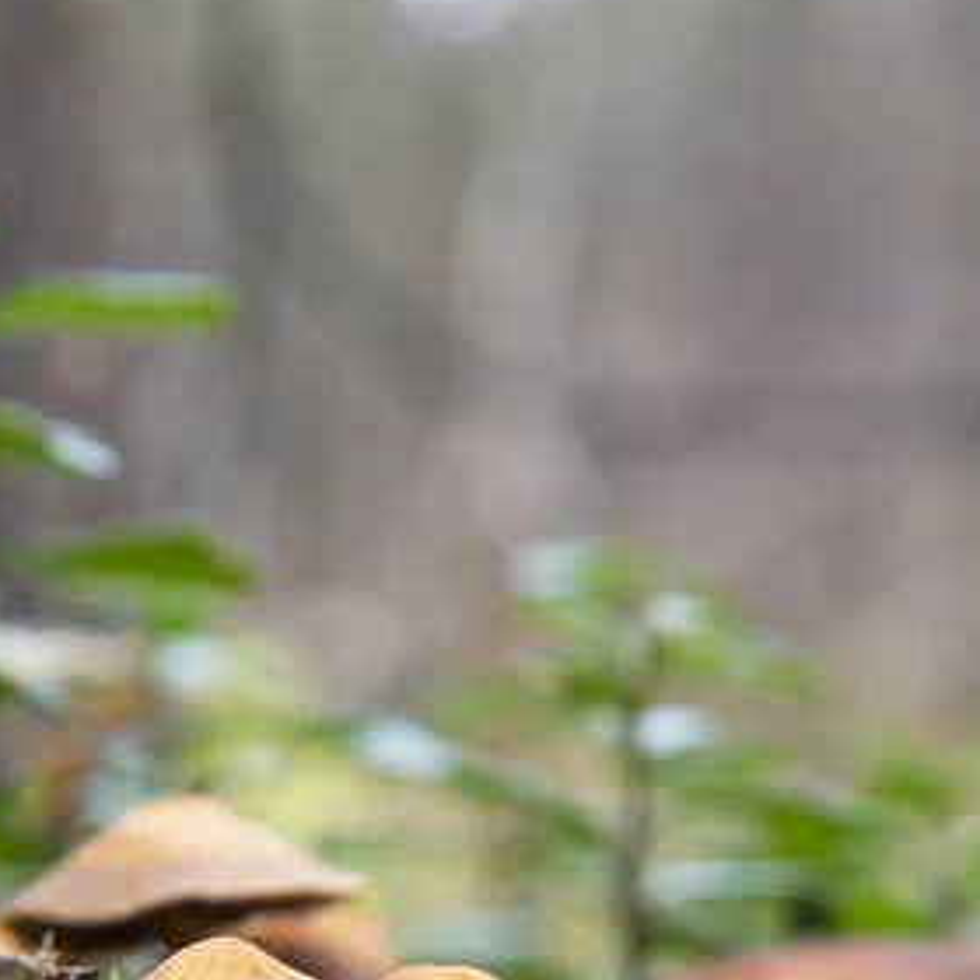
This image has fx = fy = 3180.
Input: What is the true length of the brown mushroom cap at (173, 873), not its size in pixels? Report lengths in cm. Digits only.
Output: 4.5
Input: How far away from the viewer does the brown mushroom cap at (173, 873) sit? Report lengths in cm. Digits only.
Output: 40.1
